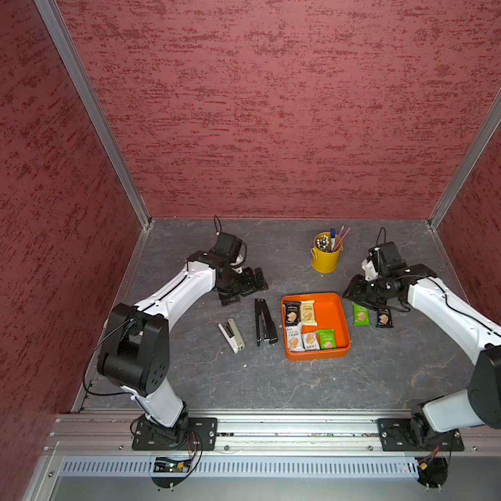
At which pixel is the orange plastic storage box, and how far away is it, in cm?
(315, 324), 94.0 cm
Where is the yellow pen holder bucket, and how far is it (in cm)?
(324, 262), 104.1 cm
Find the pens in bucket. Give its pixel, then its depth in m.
(331, 243), 1.045 m
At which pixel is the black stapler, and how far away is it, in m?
(266, 330), 0.913 m
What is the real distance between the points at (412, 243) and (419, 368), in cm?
49.0
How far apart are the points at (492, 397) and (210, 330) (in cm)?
71.5
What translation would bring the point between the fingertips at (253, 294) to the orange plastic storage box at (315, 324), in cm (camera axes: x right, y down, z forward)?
18.9, 9.9, 4.4
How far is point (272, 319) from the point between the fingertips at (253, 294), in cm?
10.9
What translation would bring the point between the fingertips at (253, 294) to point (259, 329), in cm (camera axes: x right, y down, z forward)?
1.5, 10.8, 2.0
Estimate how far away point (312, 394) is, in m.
0.824
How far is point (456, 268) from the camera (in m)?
1.139
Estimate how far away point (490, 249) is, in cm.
95.7
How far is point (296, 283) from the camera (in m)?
1.051
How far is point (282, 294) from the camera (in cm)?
102.6
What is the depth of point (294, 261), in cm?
110.3
